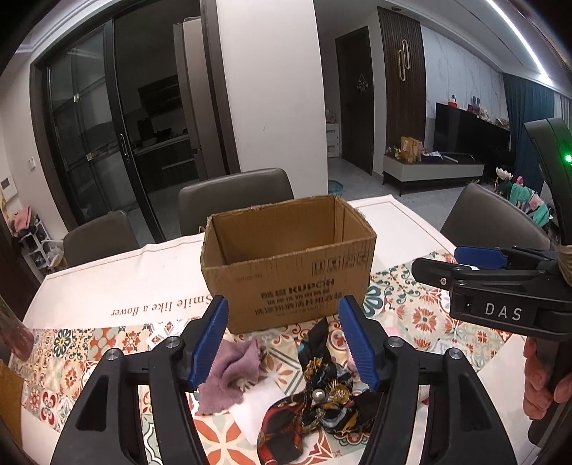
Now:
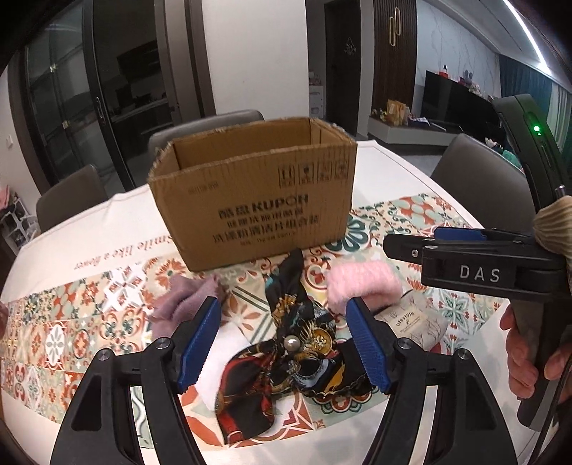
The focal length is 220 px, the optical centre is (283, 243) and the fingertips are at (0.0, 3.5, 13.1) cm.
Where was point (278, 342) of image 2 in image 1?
[308, 393]
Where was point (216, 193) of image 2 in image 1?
[260, 281]
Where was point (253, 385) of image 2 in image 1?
[287, 426]
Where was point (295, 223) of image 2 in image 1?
[323, 299]
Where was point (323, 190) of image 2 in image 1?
[347, 274]
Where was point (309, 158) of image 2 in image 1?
[336, 253]
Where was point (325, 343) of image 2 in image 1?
[344, 395]
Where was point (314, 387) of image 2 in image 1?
[335, 427]
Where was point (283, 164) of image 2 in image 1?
[316, 259]
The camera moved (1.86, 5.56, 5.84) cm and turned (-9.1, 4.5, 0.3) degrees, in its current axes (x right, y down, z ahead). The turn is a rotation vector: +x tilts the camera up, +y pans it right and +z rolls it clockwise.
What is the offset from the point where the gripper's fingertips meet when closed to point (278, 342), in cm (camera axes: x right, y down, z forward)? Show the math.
Match in image 1: (308, 393)
Lens distortion: too large to triangulate
Estimated depth ≈ 20.7 cm
Right of the camera ≈ -0.5 cm
Down from the camera ≈ 10.0 cm
From the fingertips = (right, down, depth) - fingertips = (-0.5, 10.0, 20.7) - (0.0, 3.5, 13.1) = (-0.5, 6.5, 7.6) cm
Would closing now pinch that exact spot? no
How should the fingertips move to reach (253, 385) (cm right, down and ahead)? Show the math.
Match in image 1: (287, 426)
Lens distortion: too large to triangulate
Estimated depth ≈ 17.8 cm
Right of the camera ≈ -2.9 cm
Down from the camera ≈ 13.6 cm
From the fingertips = (right, down, depth) - fingertips = (-2.9, 13.6, 17.8) - (0.0, 3.5, 13.1) = (-2.9, 10.1, 4.7) cm
Would closing now pinch that exact spot? no
